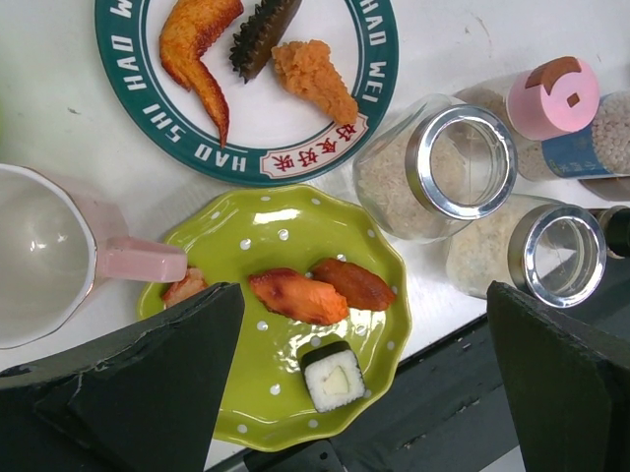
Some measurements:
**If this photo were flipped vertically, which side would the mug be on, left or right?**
left

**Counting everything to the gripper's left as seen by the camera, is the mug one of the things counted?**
yes

